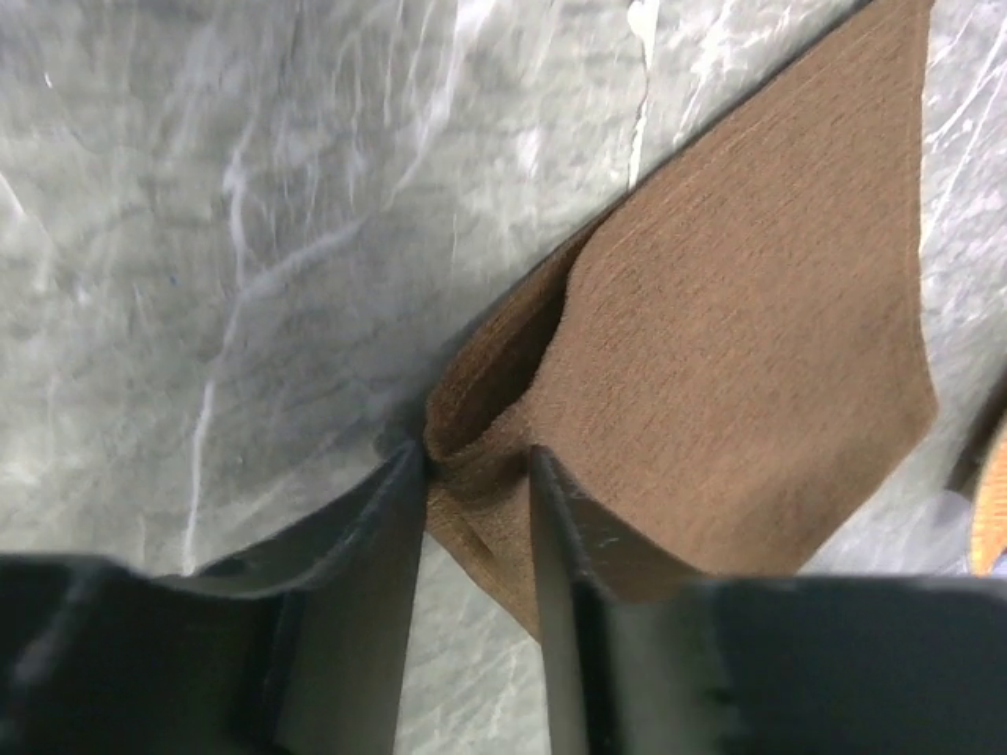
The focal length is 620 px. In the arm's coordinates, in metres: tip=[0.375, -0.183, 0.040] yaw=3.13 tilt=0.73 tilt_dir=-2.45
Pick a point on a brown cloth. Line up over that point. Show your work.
Brown cloth: at (715, 357)
Where the gripper would land: (438, 422)
Gap right in the image ≈ 0.114 m
Gap up in the image ≈ -0.008 m, ignoring height (the point only appears above the landing spot because of the viewpoint)
Image right, in the arm's axes = (cos(yaw), sin(yaw)) = (cos(3.13), sin(3.13)) = (-1.000, 0.012)
Image up, in the arm's axes = (-sin(yaw), cos(yaw)) = (-0.012, -1.000)
Move = gap right × image right + gap up × image up = 0.114 × (-1.000, 0.012) + (-0.008) × (-0.012, -1.000) = (-0.114, 0.009) m
Goal = tip + move = (0.375, -0.183) + (-0.114, 0.009) = (0.261, -0.174) m
Length of the move = √((-0.114)² + 0.009²) = 0.114 m
Lined up before the move (within 0.02 m)? 0.114 ≥ 0.02, so no
